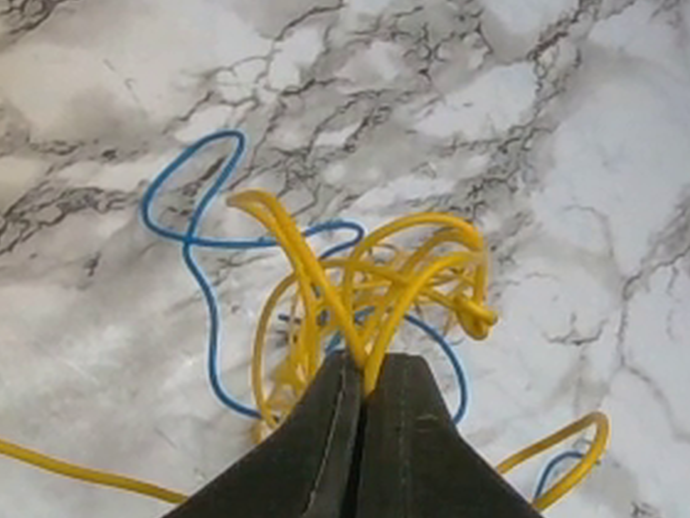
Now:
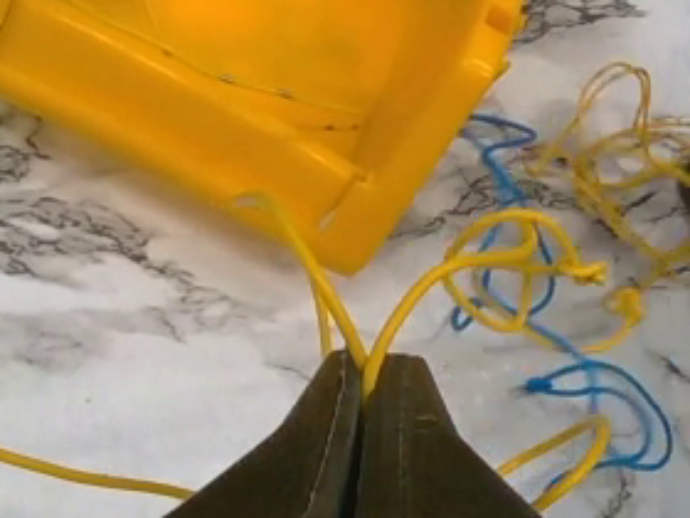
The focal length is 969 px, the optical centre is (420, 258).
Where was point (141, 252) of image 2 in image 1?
out of view
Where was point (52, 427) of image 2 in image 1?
out of view
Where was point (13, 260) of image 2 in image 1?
out of view
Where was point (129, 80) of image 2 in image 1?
out of view
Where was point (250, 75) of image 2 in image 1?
out of view
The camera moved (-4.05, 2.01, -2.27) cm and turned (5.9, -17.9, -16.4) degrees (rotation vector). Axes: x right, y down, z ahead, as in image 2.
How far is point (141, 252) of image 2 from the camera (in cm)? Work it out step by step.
Match in image 1: out of view, so can't triangulate
Depth by eye ≈ 26.3 cm
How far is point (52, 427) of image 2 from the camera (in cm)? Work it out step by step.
Match in image 1: out of view, so can't triangulate
Depth by eye ≈ 24.1 cm
